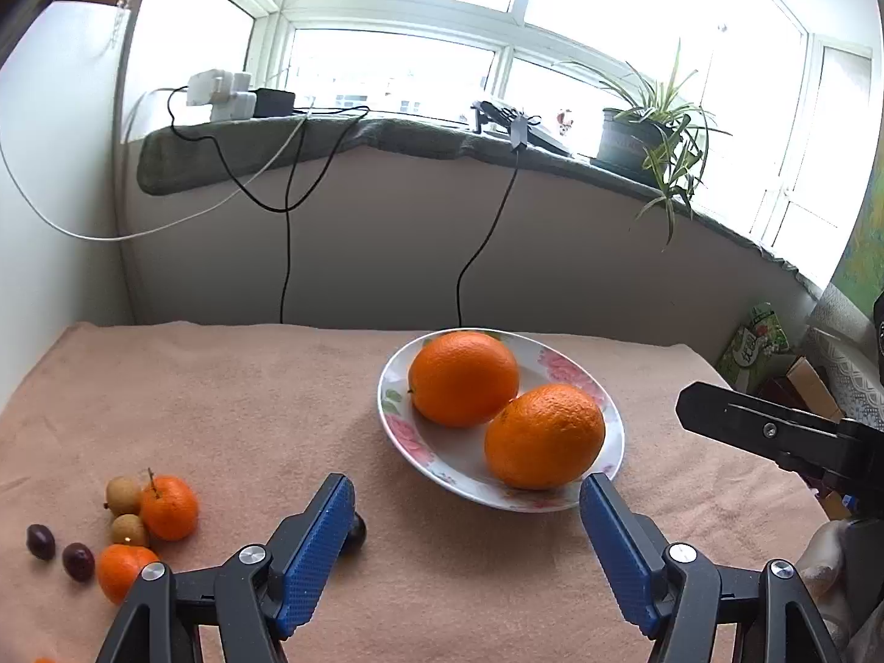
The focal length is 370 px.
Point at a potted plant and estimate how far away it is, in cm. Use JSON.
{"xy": [655, 141], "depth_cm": 41.2}
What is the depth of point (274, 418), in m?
0.241
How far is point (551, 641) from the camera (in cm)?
15.6
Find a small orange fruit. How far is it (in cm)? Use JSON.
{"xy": [543, 440], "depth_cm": 18.9}
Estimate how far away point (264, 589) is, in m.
0.063
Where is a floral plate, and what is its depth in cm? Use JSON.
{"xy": [449, 457], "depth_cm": 23.5}
